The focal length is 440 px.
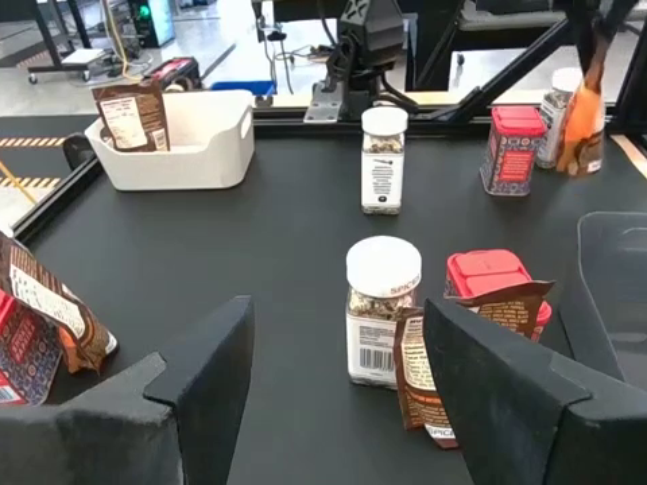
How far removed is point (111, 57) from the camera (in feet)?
13.523

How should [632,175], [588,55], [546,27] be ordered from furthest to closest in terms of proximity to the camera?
[546,27], [632,175], [588,55]

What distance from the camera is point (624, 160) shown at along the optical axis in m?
0.556

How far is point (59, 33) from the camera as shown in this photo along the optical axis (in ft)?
14.643

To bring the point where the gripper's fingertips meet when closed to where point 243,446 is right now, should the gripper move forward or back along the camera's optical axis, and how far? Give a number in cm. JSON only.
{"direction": "forward", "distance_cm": 17.7}

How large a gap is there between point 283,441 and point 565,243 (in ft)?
1.078

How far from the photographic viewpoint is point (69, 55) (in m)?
4.313

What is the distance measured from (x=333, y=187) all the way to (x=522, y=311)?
1.094 feet

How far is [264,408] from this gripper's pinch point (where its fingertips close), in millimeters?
225

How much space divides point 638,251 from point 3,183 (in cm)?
298.4

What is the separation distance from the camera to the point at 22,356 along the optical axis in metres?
0.297

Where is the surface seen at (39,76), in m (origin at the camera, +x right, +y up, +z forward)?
(-2.830, 1.662, 4.171)

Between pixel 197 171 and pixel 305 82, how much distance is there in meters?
2.877

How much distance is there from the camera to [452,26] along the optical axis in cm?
85.0

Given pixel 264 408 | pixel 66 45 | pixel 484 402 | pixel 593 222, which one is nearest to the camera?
pixel 484 402

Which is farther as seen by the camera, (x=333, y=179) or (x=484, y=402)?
(x=333, y=179)

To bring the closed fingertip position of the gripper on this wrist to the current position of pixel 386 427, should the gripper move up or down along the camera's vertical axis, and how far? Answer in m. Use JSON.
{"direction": "down", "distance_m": 0.104}

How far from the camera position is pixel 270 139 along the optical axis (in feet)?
2.162

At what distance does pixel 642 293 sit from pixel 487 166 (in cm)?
21.4

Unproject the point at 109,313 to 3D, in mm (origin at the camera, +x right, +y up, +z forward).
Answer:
(-196, -65, 387)

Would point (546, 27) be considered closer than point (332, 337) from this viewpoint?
No

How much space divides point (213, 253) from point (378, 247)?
228 mm

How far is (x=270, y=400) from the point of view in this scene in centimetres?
31.2

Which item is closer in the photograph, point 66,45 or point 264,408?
point 264,408

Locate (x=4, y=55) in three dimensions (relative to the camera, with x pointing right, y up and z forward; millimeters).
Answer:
(-3699, 2170, 4824)

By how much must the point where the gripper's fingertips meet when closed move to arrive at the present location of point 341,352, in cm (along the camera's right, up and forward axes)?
(1.0, -6.6, 23.4)

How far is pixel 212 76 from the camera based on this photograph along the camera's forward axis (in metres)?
3.552
